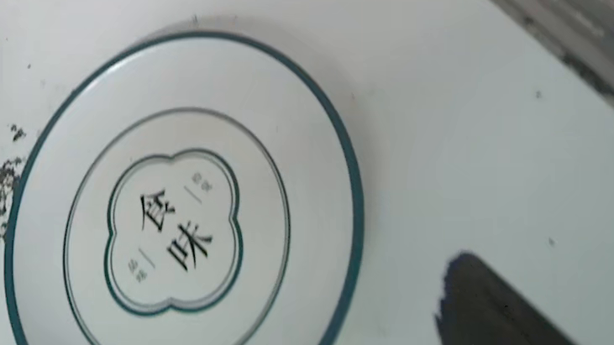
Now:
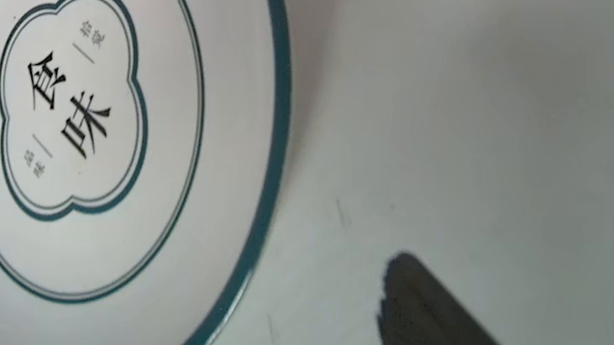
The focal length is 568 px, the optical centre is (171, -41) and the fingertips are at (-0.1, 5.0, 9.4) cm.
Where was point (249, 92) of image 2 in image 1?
[327, 245]
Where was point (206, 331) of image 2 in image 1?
out of view
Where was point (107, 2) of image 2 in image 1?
[217, 163]
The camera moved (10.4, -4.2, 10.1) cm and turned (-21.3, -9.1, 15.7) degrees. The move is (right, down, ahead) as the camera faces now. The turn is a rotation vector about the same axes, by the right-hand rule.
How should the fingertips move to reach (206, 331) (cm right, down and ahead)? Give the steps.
Same point in image 1: out of view, so can't triangulate
Depth: about 14.0 cm
Right of the camera: about 0.8 cm
Down from the camera: about 8.6 cm
Offset = (right, down, depth) - fingertips = (0.8, 8.6, 14.0) - (-0.1, 5.0, 9.4) = (0.9, 3.6, 4.6) cm
Would the fingertips close on that exact spot? no
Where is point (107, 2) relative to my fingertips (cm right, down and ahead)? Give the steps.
Same point in image 1: (217, 163)
Lens distortion: small
With the camera's turn undone = (217, 163) rotated by (21.3, 9.1, -15.7) degrees = (329, -83)
Parallax in x = 329 - 107 = 222 px
Pixels from centre = 329 - 171 = 158 px
Depth = (focal length * move right - pixels from centre * move ahead) / parallax = (568 * 10.4 - 158 * 10.1) / 222 = (5907.2 - 1595.8) / 222 = 4311.4 / 222 = 19.4 cm
Right of the camera = (x - centre x) * depth / focal length = (107 - 171) * 19.4 / 568 = -2.2 cm
Down from the camera = (y - centre y) * depth / focal length = (2 - (-41)) * 19.4 / 568 = 1.5 cm
Offset = (right, down, depth) - fingertips = (-2.2, 1.5, 19.4) - (-0.1, 5.0, 9.4) = (-2.1, -3.5, 10.0) cm
Would the fingertips close on that exact spot? no
